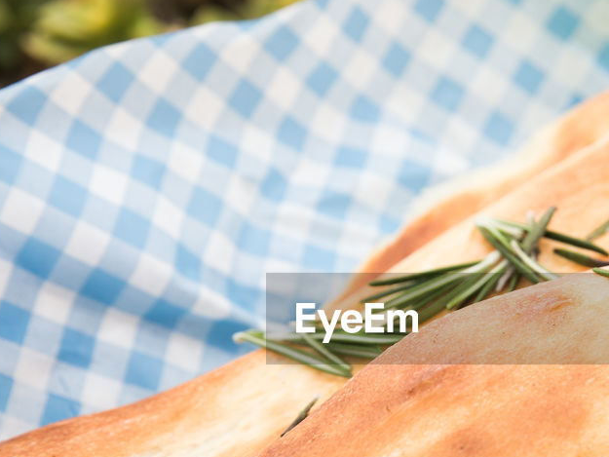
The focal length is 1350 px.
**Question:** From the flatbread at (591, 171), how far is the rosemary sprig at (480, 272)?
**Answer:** Just about 5.7 cm.

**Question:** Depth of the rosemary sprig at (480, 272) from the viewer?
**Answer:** It's 38.2 cm away.

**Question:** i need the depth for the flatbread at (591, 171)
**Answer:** It's about 41.5 cm away.

